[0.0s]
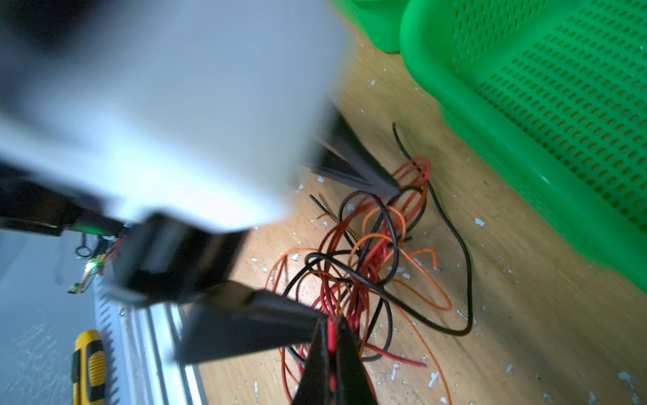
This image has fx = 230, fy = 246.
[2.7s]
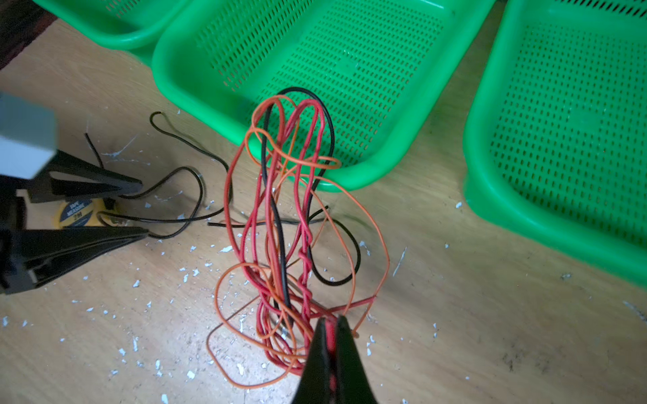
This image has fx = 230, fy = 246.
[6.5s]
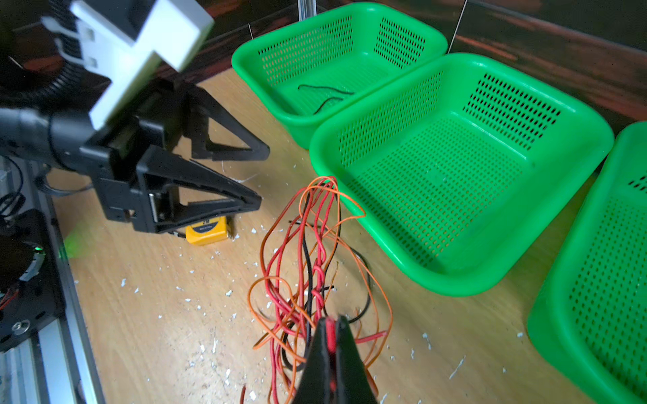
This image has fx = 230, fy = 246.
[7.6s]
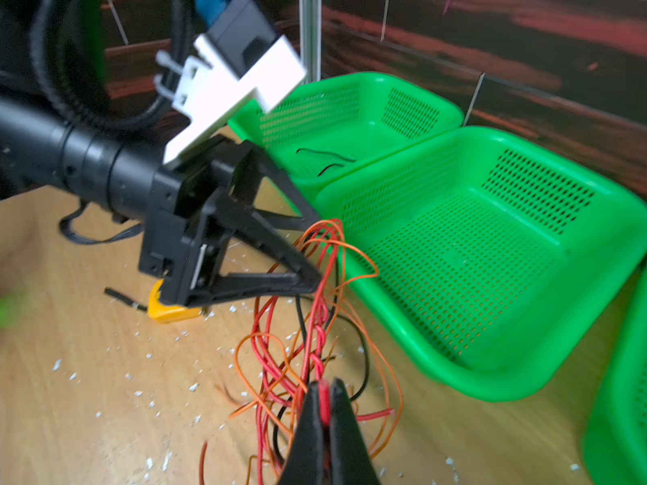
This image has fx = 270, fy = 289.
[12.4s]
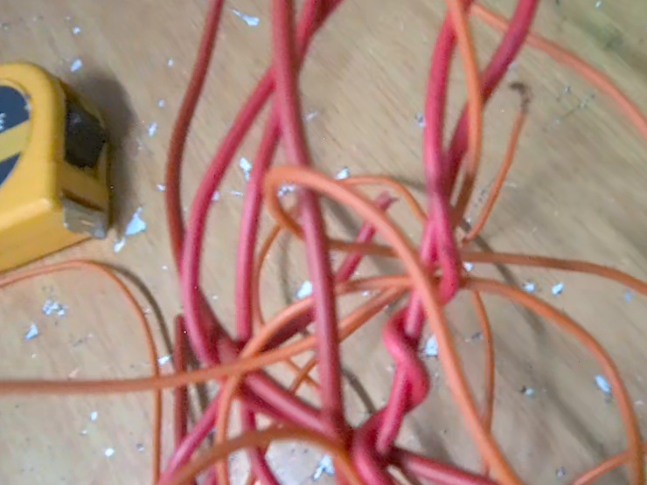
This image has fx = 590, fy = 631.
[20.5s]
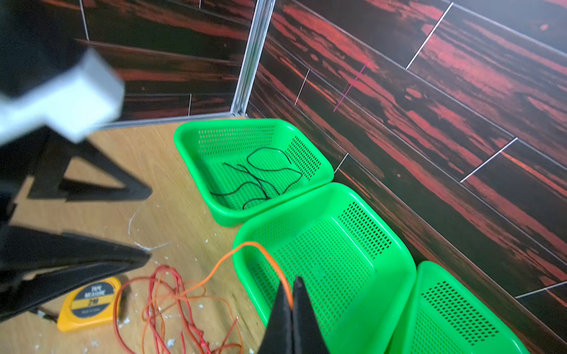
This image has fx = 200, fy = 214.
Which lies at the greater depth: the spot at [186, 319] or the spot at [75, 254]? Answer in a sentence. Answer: Of the two, the spot at [186, 319] and the spot at [75, 254], the farther is the spot at [186, 319].
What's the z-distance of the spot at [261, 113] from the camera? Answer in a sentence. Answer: Looking through the camera, the spot at [261, 113] is about 75.8 centimetres away.
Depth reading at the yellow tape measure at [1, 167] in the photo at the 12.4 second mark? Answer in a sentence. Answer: From the look of it, the yellow tape measure at [1, 167] in the photo at the 12.4 second mark is 20.3 centimetres from the camera.
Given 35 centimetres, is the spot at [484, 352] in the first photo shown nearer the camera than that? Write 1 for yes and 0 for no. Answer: 1
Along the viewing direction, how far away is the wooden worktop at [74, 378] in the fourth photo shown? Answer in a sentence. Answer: The picture puts the wooden worktop at [74, 378] in the fourth photo shown at a depth of 28.5 centimetres.
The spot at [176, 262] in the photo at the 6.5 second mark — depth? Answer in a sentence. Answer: The spot at [176, 262] in the photo at the 6.5 second mark has a depth from the camera of 32.7 centimetres.
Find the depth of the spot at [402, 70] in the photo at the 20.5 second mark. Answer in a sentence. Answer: The spot at [402, 70] in the photo at the 20.5 second mark sits 43.1 centimetres from the camera.
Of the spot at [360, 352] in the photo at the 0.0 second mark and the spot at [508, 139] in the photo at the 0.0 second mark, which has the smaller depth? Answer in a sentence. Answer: Of the spot at [360, 352] in the photo at the 0.0 second mark and the spot at [508, 139] in the photo at the 0.0 second mark, the one in front from the camera's view is the spot at [508, 139] in the photo at the 0.0 second mark.
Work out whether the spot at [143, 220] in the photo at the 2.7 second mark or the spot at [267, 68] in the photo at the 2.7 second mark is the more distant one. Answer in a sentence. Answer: Between the spot at [143, 220] in the photo at the 2.7 second mark and the spot at [267, 68] in the photo at the 2.7 second mark, the one lying at greater depth is the spot at [267, 68] in the photo at the 2.7 second mark.
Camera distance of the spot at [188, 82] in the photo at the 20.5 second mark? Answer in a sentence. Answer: Looking through the camera, the spot at [188, 82] in the photo at the 20.5 second mark is about 62.5 centimetres away.
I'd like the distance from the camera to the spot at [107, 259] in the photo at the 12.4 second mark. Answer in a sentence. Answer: The camera's distance to the spot at [107, 259] in the photo at the 12.4 second mark comes out to 20.1 centimetres.
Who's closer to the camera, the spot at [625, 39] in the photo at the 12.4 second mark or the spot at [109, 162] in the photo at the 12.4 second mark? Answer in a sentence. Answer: In the depth comparison of the spot at [625, 39] in the photo at the 12.4 second mark and the spot at [109, 162] in the photo at the 12.4 second mark, the closer one is the spot at [625, 39] in the photo at the 12.4 second mark.
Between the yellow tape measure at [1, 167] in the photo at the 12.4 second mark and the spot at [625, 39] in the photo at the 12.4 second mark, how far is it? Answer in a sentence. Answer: The distance separating the spot at [625, 39] in the photo at the 12.4 second mark and the yellow tape measure at [1, 167] in the photo at the 12.4 second mark is roughly 17.9 centimetres.
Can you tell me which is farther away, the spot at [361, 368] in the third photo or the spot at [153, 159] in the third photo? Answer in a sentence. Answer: Of the spot at [361, 368] in the third photo and the spot at [153, 159] in the third photo, the camera is farther from the spot at [153, 159] in the third photo.
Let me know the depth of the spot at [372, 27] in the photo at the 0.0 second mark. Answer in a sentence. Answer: From the lens, the spot at [372, 27] in the photo at the 0.0 second mark is about 25.0 centimetres away.
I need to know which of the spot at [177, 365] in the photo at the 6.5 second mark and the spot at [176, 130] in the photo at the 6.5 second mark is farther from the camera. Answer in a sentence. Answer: Ranking the spot at [177, 365] in the photo at the 6.5 second mark and the spot at [176, 130] in the photo at the 6.5 second mark by depth, the farther comes out as the spot at [177, 365] in the photo at the 6.5 second mark.
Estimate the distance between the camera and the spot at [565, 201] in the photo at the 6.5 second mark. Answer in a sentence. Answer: The z-distance from the camera to the spot at [565, 201] in the photo at the 6.5 second mark is 24.0 centimetres.
